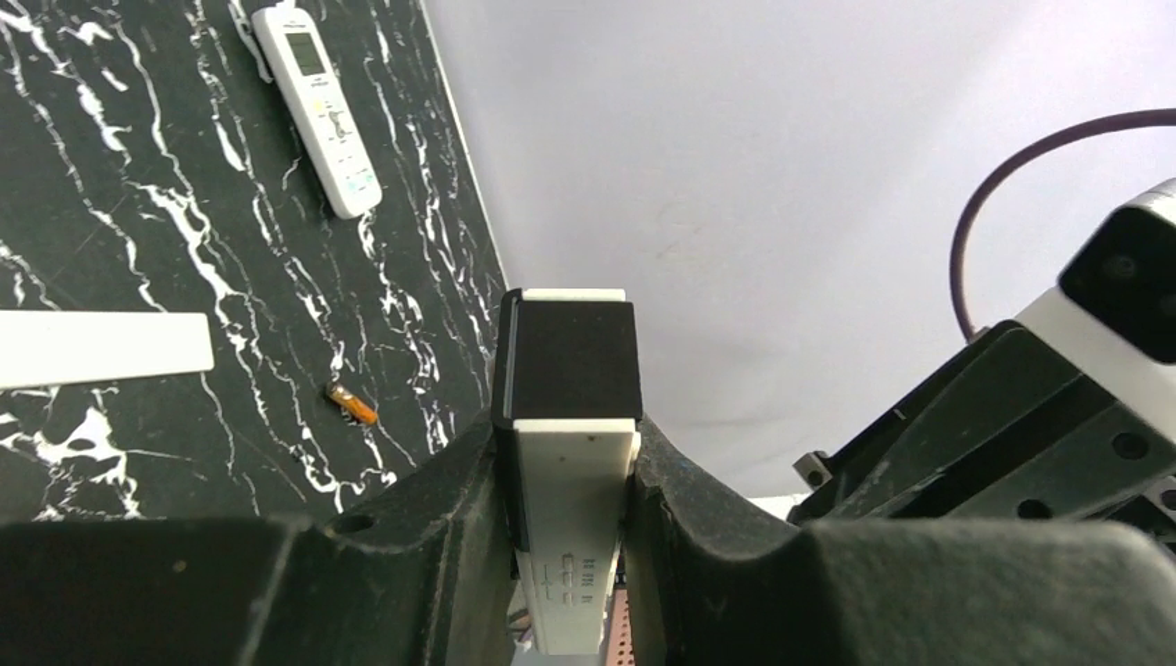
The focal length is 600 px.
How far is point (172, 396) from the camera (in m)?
0.276
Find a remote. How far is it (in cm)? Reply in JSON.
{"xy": [300, 83], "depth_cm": 37.1}
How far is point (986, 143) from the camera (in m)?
0.622
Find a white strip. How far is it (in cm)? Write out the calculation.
Location: (63, 347)
Opposite edges: (106, 312), (106, 379)
Apparent size = 379 - 312 = 67 px
Physical size ~ 2.8 cm
Distance = focal length * physical size / apparent size = 600 * 2.8 / 67 = 25.1 cm
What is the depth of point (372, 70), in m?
0.498
